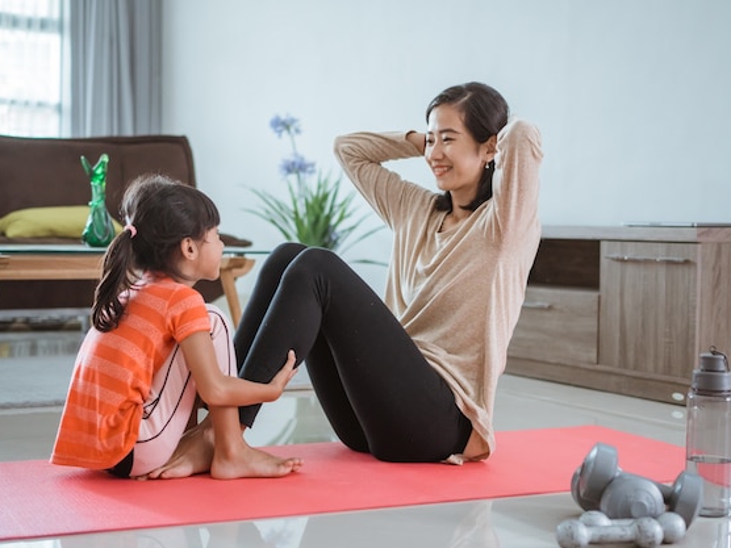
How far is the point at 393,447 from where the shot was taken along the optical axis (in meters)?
2.16

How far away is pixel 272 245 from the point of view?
6.77 metres

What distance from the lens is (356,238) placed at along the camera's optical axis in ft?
19.4

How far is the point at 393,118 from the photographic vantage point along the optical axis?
18.1 ft

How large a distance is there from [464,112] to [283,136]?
458 centimetres

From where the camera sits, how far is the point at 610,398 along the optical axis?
3.42m

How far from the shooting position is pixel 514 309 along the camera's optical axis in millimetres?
2115

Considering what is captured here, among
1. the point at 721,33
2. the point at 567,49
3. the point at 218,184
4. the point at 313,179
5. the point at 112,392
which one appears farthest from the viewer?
the point at 218,184

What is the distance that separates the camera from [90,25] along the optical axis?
7652mm

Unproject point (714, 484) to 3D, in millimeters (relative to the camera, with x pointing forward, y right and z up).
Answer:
(1843, 588, -354)

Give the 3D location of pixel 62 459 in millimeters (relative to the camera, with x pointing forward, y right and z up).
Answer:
(1972, -541, -331)

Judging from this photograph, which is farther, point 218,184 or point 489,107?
point 218,184

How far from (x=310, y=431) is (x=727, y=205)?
1.76 meters

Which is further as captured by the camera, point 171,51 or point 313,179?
point 171,51

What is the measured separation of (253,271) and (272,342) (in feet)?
17.0

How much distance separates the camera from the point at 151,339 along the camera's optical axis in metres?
1.91

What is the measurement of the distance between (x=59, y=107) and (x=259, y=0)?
5.54 ft

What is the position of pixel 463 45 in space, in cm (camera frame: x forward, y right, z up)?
(496, 44, 103)

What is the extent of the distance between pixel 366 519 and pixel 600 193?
2685 millimetres

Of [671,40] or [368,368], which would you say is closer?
[368,368]

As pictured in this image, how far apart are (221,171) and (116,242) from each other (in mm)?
5407

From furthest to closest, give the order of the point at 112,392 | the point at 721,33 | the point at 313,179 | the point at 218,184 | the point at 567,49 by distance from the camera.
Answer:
the point at 218,184 > the point at 313,179 > the point at 567,49 > the point at 721,33 > the point at 112,392

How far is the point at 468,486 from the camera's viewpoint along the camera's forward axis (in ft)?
6.54
